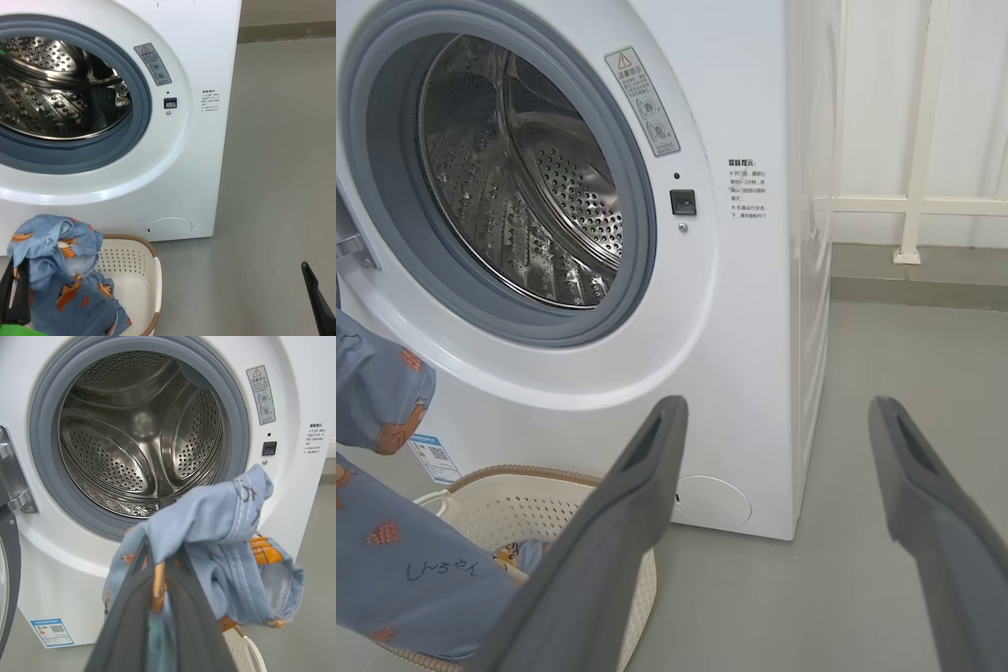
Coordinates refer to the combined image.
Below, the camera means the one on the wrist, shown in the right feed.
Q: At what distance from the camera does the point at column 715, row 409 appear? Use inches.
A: 19.2
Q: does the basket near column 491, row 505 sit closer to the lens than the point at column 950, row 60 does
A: Yes.
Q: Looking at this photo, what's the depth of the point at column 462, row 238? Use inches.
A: 24.5
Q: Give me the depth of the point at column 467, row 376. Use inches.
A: 24.1
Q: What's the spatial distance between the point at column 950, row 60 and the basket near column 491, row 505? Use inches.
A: 47.4
